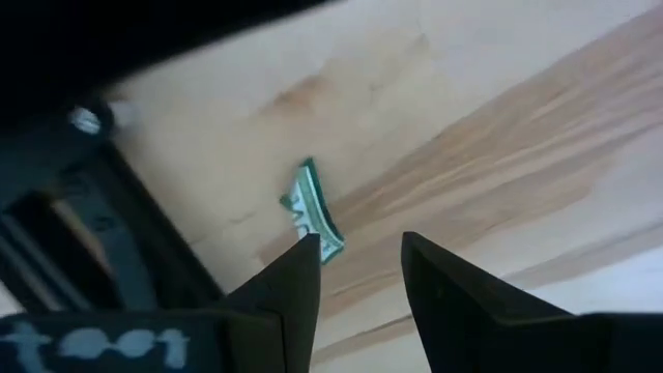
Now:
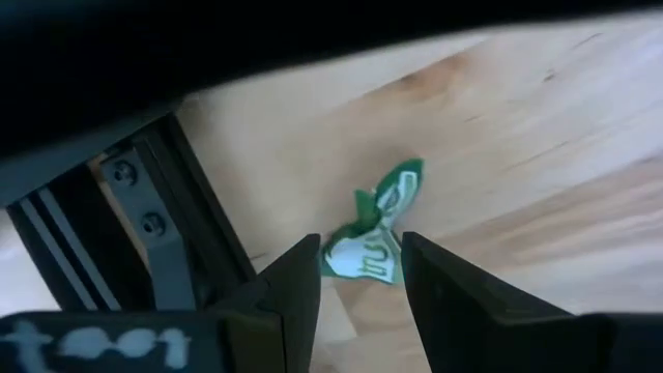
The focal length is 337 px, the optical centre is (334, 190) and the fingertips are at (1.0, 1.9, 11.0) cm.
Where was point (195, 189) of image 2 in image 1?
[136, 196]
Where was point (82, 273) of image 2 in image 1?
[45, 276]
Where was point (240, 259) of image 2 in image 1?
[182, 246]
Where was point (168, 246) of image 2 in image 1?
[119, 239]
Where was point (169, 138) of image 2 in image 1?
[110, 159]
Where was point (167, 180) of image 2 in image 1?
[112, 190]
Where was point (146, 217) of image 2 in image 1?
[98, 220]
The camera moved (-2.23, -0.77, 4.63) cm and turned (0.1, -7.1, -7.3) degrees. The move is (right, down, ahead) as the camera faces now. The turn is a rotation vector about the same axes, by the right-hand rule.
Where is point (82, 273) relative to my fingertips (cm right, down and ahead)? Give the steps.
Match in image 1: (45, 276)
Lens distortion: small
Corrected for the turn = (45, 276) rotated by (-0.1, 7.1, 7.3) degrees = (103, 237)
Shift in y = 237 − 273 = -36 px
Pixels from centre = 237 − 190 = 47 px
Depth = (focal length × move down − pixels from centre × move ahead) / shift = (337 × (-0.77) − 47 × 4.63) / (-36) = (-259.49 − 217.61) / (-36) = -477.1 / (-36) = 13.3 cm
Right of the camera = (x − centre x) × depth / focal length = (82 − 334) × 13.3 / 337 = -9.9 cm
Down from the camera = (y − centre y) × depth / focal length = (273 − 190) × 13.3 / 337 = 3.3 cm
From the fingertips = (right, down, depth) − fingertips = (-9.9, 3.3, 13.3) − (1.0, 1.9, 11.0) = (-10.9, 1.4, 2.3) cm
Between the fingers? no
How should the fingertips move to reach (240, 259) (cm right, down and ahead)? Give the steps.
Match in image 1: (182, 246)
Lens distortion: small
Corrected for the turn = (182, 246) rotated by (-0.1, 7.1, 7.3) degrees = (224, 228)
Shift in y = 228 − 259 = -31 px
Pixels from centre = 228 − 190 = 38 px
Depth = (focal length × move down − pixels from centre × move ahead) / shift = (337 × (-0.77) − 38 × 4.63) / (-31) = (-259.49 − 175.94) / (-31) = -435.43 / (-31) = 14.0 cm
Right of the camera = (x − centre x) × depth / focal length = (240 − 334) × 14.0 / 337 = -3.9 cm
Down from the camera = (y − centre y) × depth / focal length = (259 − 190) × 14.0 / 337 = 2.9 cm
From the fingertips = (right, down, depth) − fingertips = (-3.9, 2.9, 14.0) − (1.0, 1.9, 11.0) = (-4.9, 1.0, 3.0) cm
Between the fingers? no
